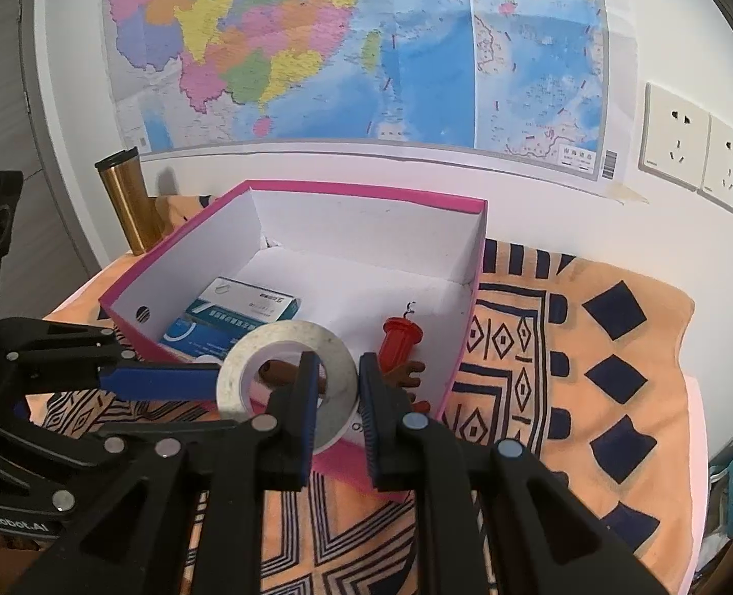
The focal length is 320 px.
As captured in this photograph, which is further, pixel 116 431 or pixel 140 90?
pixel 140 90

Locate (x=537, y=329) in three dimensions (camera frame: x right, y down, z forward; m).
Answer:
(0.180, 0.035, 0.294)

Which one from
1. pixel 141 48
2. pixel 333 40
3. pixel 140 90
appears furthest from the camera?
pixel 140 90

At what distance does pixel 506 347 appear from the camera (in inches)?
11.16

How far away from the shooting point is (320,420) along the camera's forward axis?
0.366ft

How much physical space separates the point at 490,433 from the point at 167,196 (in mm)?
661

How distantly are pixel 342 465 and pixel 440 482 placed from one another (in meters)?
0.115

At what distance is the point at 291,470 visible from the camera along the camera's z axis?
0.066 m

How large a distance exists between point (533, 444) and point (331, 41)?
1.405 feet

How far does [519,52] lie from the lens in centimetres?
19.3

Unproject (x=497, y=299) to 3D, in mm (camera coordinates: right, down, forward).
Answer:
(143, 3, 322)

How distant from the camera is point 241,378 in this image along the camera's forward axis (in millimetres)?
121

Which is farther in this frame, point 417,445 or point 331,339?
point 331,339

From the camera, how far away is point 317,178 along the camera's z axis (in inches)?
15.02

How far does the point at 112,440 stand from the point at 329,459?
11.9cm

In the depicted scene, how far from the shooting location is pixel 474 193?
1.005 ft

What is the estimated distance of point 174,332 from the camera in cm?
28.2

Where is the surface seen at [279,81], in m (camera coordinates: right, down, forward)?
(-0.102, -0.265, 0.309)

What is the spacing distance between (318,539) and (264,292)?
24.9 centimetres

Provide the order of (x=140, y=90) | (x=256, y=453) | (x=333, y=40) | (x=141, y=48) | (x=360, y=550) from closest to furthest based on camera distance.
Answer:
(x=256, y=453), (x=360, y=550), (x=333, y=40), (x=141, y=48), (x=140, y=90)

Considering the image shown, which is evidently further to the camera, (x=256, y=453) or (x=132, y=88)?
(x=132, y=88)

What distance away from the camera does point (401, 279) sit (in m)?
0.356

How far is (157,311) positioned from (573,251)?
450 millimetres
